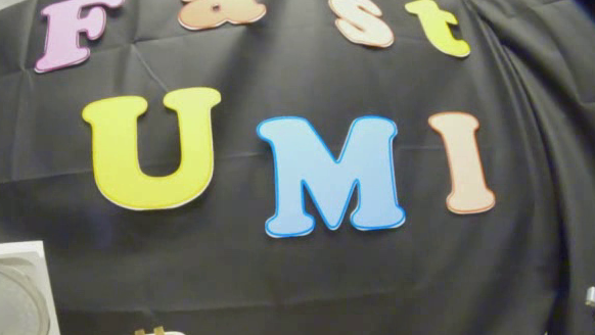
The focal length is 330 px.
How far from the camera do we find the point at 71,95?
0.73 metres

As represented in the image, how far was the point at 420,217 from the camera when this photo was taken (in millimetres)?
850

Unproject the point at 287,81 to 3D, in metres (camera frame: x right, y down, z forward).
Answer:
(-0.012, -0.258, 0.844)

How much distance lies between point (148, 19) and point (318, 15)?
497 millimetres

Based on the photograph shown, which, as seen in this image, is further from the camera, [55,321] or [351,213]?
[351,213]

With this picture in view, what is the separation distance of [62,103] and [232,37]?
1.703 ft

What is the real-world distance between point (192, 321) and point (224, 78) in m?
0.72

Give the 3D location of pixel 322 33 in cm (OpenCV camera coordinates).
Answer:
(10.5, -44.6, 89.4)

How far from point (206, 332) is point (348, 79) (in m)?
0.85

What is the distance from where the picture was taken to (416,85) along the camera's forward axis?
3.033 feet

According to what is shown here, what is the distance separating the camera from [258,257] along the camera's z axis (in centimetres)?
75.0

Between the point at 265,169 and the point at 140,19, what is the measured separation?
629 mm

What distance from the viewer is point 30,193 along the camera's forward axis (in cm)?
65.1

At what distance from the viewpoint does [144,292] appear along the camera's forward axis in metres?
0.68

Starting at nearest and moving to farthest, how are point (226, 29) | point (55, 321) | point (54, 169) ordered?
point (55, 321)
point (54, 169)
point (226, 29)

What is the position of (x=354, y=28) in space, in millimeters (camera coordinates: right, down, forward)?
(210, -485, 922)

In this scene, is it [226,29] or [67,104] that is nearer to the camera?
[67,104]

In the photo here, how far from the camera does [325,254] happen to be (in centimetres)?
78.3

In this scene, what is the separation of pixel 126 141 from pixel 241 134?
29.2 centimetres

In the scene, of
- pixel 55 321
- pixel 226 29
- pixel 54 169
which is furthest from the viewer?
pixel 226 29

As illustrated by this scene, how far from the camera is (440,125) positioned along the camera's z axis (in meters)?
0.88

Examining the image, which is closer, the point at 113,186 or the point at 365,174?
the point at 113,186

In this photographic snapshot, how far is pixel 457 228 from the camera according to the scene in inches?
34.31
